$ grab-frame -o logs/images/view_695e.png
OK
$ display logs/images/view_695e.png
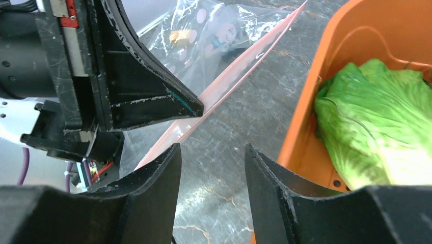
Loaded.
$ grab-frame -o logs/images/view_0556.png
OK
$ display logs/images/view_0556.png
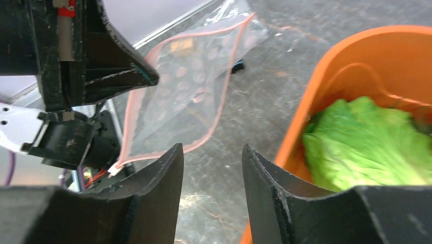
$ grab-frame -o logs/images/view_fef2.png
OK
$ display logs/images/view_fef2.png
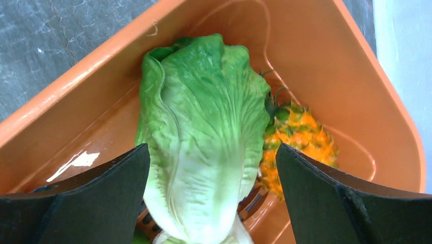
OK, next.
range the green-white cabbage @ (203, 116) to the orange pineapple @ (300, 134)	11.0 cm
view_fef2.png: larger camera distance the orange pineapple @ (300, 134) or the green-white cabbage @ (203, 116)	The orange pineapple
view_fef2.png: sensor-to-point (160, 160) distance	15.9 cm
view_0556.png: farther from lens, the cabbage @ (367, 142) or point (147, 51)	Point (147, 51)
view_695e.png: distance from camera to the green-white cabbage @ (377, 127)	19.9 cm
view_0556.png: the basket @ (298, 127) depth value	20.2 cm
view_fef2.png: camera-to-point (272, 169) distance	22.6 cm
